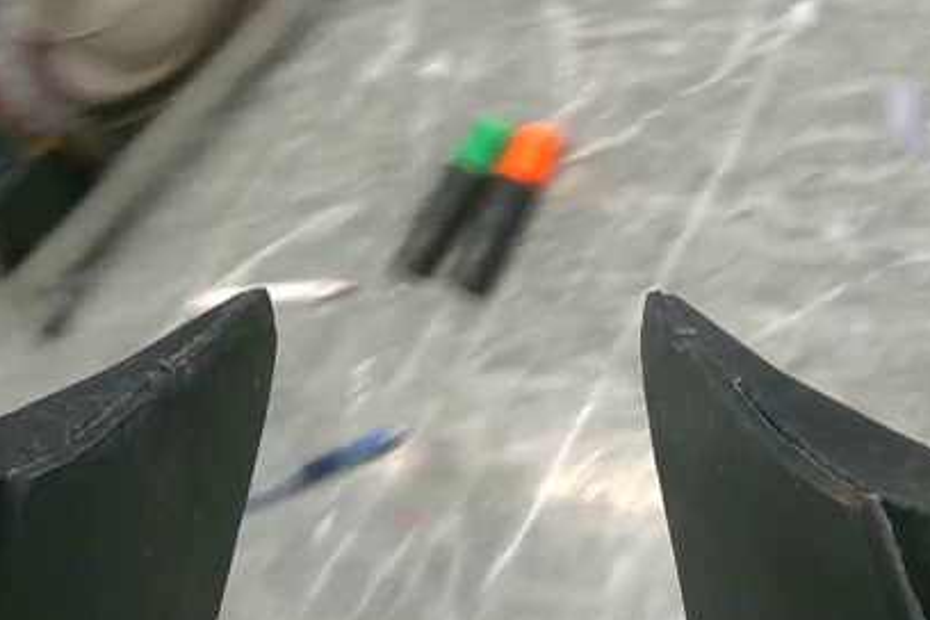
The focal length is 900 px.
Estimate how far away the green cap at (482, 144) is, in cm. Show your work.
True span ≈ 3.6 cm
Edge pixels: (469, 172), (496, 119)
Span in the image = √((496 − 469)² + (172 − 119)²) = 59 px
Depth = focal length × true span ÷ span in the image = 900 × 3.6 ÷ 59 = 54.9 cm
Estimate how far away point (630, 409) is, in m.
0.440
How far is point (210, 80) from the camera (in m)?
0.629
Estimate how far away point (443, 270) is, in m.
0.520
